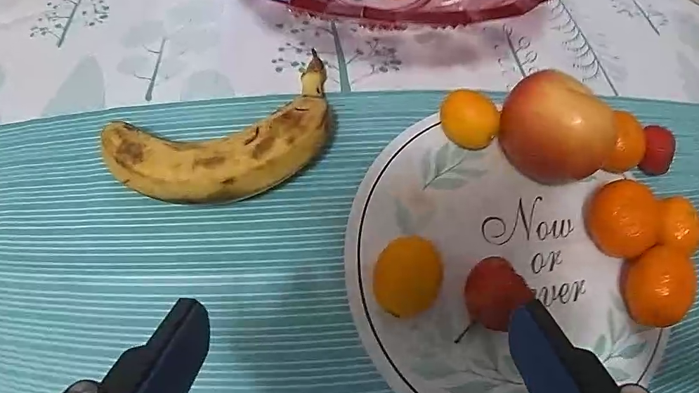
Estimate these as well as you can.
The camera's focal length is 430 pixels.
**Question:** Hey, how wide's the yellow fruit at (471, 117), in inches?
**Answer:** Looks like 1.3 inches.

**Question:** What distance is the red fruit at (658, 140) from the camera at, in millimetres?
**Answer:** 228 millimetres or so.

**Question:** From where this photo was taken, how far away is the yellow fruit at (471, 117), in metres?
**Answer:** 0.226 metres from the camera.

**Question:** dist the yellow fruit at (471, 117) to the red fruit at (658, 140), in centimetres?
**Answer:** Straight line: 13.4 centimetres.

